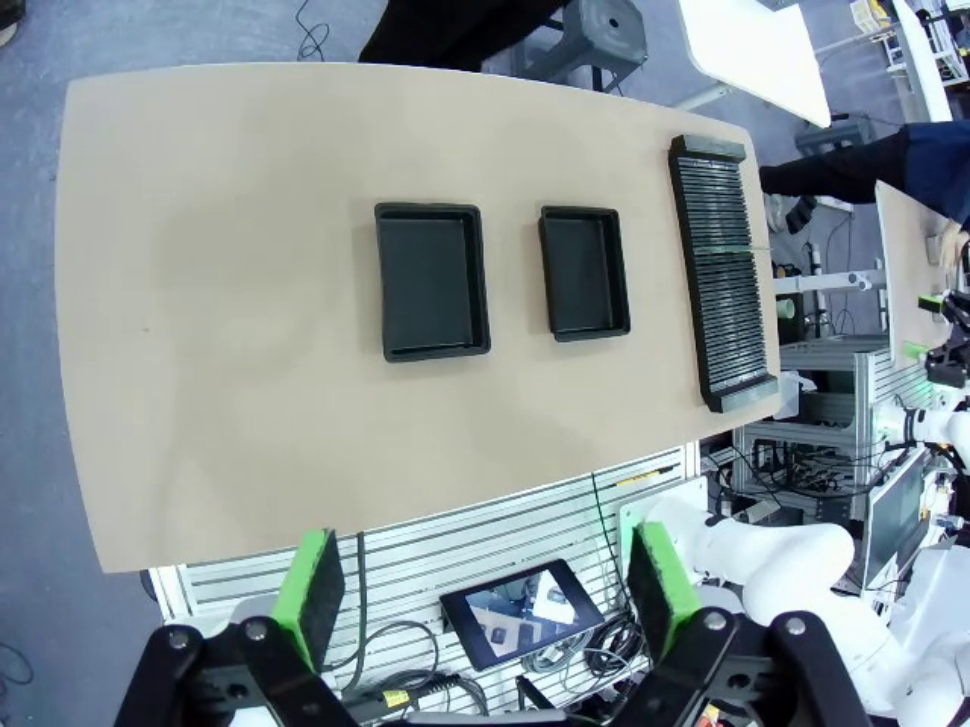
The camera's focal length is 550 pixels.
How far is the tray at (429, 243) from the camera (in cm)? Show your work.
Physical span ~ 12.8 cm
Opposite edges: (382, 283), (482, 277)
Span in the image = sqrt((482 - 382)**2 + (283 - 277)**2) = 100 px
Distance from the camera = focal length * physical span / span in the image = 550 * 12.8 / 100 = 70.4 cm
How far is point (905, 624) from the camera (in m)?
1.377
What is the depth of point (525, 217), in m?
0.742
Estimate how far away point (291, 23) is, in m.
1.340
